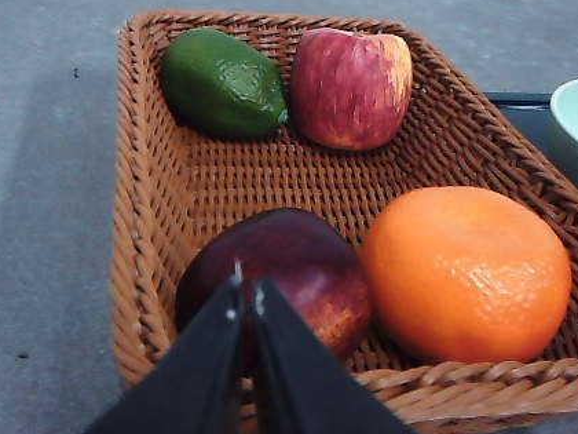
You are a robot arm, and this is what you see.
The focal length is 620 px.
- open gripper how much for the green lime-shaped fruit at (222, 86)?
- about 0.057 metres
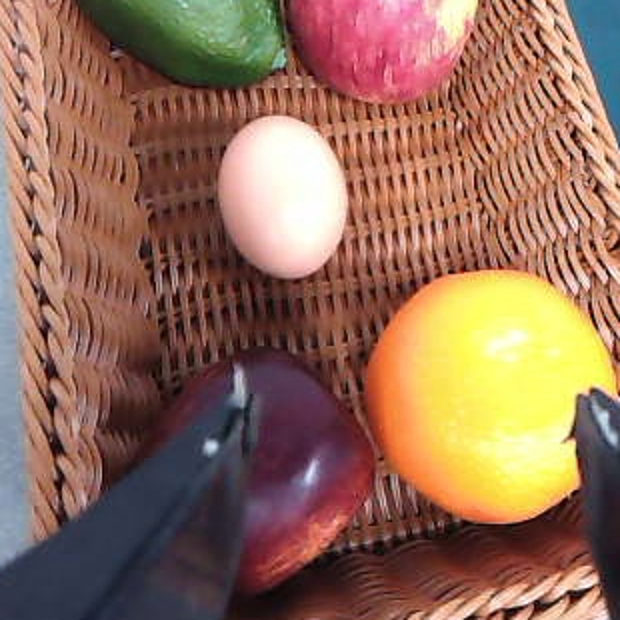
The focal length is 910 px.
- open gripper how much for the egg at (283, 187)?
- about 0.043 metres
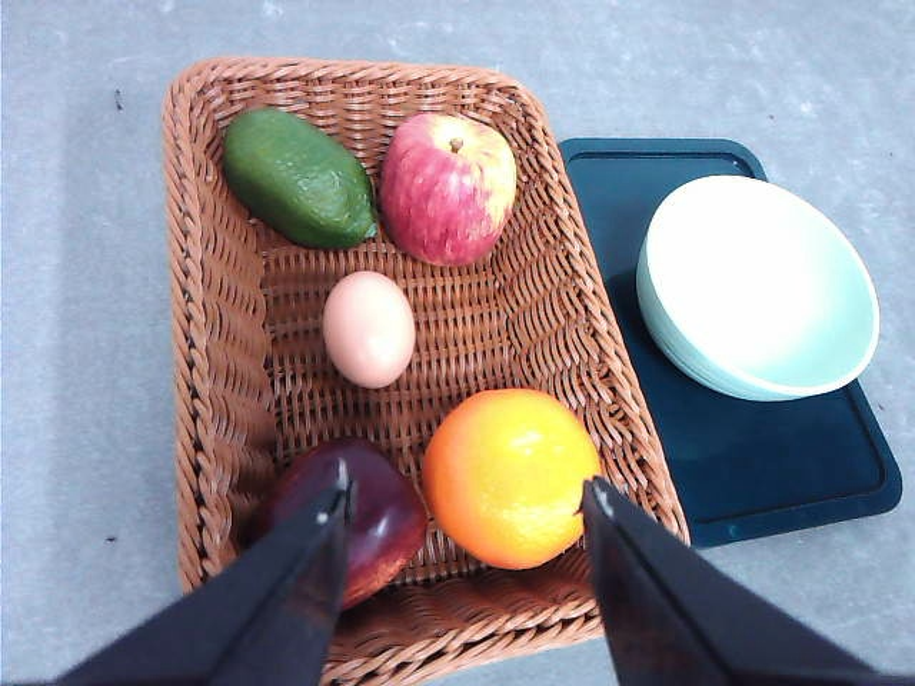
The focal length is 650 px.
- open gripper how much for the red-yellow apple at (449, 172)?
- about 0.067 metres
